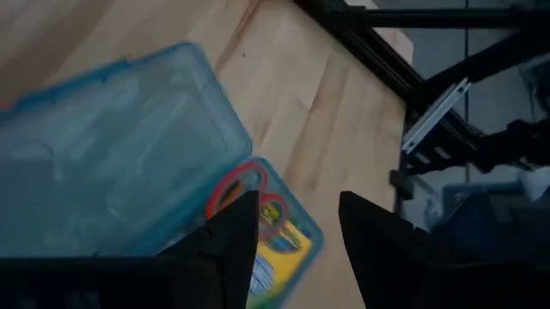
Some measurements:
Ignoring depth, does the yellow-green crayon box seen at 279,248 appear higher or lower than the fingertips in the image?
Lower
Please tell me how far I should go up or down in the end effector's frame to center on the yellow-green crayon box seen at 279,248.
Down: 4.6 inches
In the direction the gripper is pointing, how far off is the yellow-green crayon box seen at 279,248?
About 4.9 inches
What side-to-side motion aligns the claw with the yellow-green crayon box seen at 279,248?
Left: 0.3 inches
